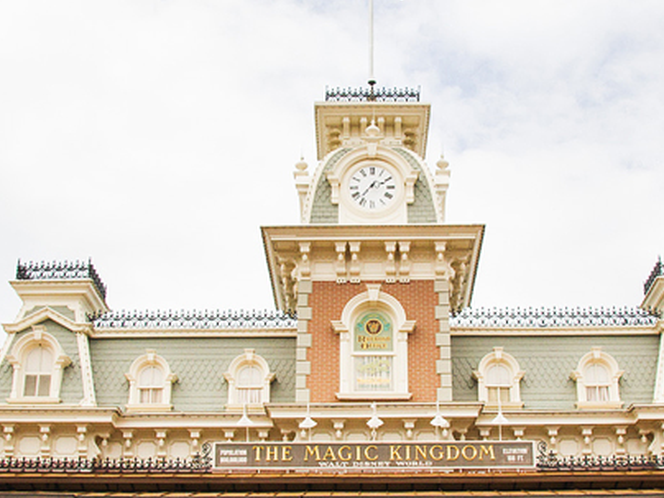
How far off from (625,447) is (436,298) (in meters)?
7.84

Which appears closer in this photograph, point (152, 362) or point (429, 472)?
point (429, 472)

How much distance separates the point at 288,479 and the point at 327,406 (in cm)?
896

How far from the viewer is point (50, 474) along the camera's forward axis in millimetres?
21437

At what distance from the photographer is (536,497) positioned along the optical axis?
19.5 metres

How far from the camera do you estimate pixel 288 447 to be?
75.0 ft

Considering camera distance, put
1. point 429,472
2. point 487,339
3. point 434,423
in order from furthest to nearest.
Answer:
1. point 487,339
2. point 434,423
3. point 429,472

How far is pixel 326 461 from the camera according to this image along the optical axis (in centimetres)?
2243

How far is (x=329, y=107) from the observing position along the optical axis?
1409 inches

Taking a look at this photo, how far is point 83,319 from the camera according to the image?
111ft

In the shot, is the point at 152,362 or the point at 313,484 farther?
the point at 152,362

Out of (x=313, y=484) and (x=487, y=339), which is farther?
(x=487, y=339)

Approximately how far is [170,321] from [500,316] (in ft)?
38.5

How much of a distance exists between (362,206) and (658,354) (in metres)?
11.3

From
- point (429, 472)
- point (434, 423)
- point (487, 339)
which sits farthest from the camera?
point (487, 339)

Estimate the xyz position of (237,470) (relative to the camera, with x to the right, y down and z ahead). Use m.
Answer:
(-2.12, 5.02, 21.72)

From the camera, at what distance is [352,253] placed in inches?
1234

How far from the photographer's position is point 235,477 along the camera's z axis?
811 inches

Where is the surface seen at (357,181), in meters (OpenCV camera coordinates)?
(0.90, -2.31, 32.77)

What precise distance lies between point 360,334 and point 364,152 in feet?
21.0

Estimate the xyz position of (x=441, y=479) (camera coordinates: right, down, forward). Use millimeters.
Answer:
(2343, 4911, 20295)

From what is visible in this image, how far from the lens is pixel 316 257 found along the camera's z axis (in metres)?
31.7

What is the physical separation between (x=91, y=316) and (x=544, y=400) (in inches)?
641
